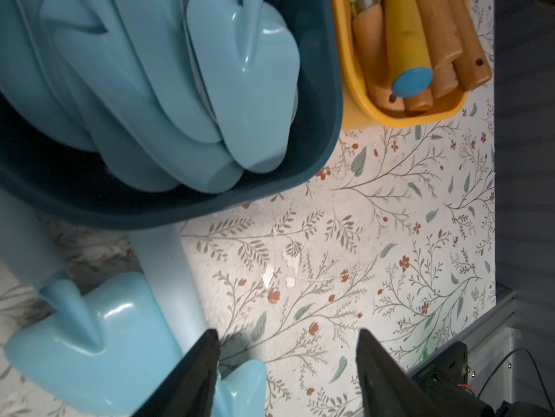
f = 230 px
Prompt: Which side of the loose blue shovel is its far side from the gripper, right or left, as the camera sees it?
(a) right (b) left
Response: (b) left

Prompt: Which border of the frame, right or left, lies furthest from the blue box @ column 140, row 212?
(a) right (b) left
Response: (a) right

